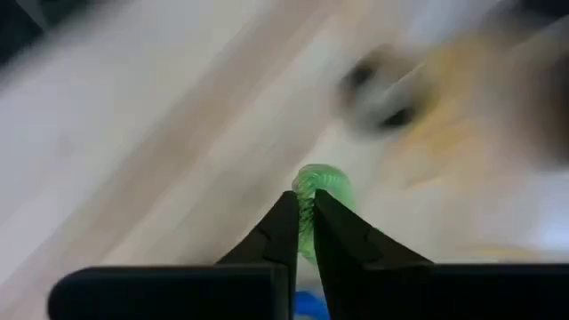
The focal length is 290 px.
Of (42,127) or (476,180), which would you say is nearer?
(42,127)

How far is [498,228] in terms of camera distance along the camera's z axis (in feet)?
0.622

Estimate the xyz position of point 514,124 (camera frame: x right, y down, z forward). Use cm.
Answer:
(16.1, -2.5, 20.1)

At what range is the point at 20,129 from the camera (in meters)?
0.149

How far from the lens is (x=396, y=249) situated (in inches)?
2.54

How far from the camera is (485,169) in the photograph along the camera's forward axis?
19.1cm

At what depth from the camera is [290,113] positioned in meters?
0.169

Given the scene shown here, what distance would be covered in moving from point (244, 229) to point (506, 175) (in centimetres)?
17.8

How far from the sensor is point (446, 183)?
0.600ft

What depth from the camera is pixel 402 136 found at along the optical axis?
181 millimetres

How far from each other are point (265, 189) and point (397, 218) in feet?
0.266

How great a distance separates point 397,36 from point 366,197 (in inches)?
4.34

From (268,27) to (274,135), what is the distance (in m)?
0.067

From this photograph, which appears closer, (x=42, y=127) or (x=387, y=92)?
(x=42, y=127)

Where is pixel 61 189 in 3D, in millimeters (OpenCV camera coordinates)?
(-116, 16, 151)

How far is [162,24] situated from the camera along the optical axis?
16.2cm

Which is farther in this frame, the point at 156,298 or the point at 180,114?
the point at 180,114
